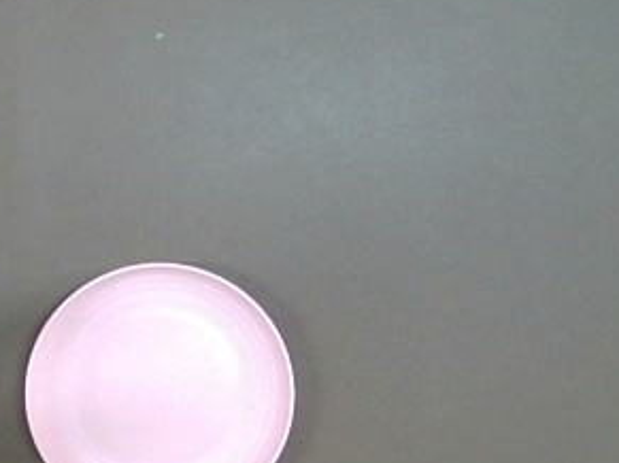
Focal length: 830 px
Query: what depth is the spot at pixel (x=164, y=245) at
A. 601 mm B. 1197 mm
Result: A
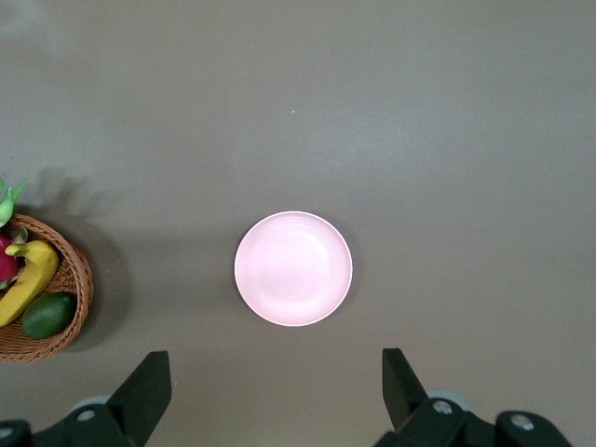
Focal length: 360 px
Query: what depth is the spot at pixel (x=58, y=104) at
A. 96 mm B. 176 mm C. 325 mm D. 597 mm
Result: D
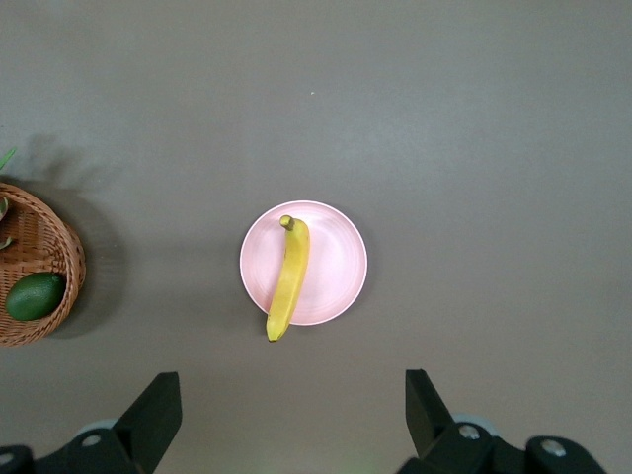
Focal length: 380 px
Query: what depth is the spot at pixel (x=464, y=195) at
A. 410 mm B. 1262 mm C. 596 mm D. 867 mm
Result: C
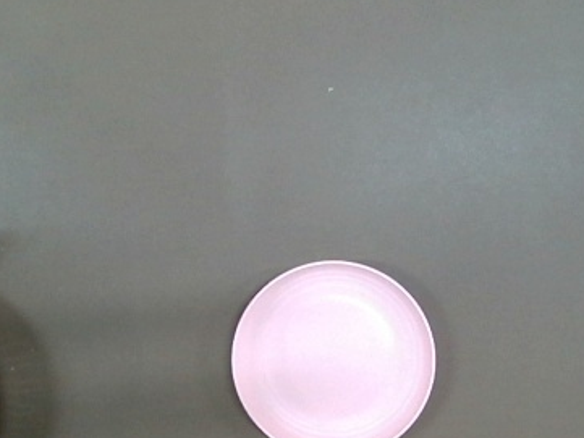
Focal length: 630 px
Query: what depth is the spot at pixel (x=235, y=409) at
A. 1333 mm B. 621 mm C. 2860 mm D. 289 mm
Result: B
